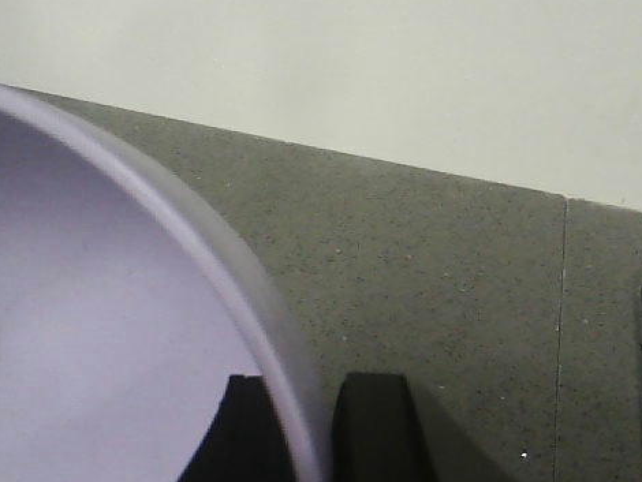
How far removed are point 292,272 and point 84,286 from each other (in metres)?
0.404

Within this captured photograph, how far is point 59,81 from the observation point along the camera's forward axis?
741 mm

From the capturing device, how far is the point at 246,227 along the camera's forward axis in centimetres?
59.3

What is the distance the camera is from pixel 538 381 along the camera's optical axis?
47.8cm

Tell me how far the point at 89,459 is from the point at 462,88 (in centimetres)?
52.1

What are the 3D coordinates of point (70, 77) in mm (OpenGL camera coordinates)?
(-269, 176, -733)

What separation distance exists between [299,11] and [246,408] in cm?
55.7

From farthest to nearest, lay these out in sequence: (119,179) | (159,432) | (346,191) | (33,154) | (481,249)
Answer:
1. (346,191)
2. (481,249)
3. (159,432)
4. (33,154)
5. (119,179)

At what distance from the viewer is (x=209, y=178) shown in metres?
0.648

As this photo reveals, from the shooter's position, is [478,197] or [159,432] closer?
[159,432]

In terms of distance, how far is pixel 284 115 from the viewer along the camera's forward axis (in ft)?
2.237

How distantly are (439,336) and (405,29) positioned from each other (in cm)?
27.0

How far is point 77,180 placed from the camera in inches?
5.21

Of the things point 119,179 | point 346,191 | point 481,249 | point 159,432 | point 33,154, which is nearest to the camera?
point 119,179

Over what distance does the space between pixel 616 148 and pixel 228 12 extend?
37.1 centimetres

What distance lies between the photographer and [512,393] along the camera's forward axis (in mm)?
469

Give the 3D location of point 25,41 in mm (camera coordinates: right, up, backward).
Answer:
(-312, 211, -722)

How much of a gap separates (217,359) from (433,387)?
0.351m

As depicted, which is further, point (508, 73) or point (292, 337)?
point (508, 73)

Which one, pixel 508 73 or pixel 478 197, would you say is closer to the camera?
pixel 508 73

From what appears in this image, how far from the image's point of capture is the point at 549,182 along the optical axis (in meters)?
0.641

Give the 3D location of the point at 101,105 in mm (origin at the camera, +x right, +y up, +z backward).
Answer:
(-238, 147, -740)

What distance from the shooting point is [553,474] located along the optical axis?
423 millimetres
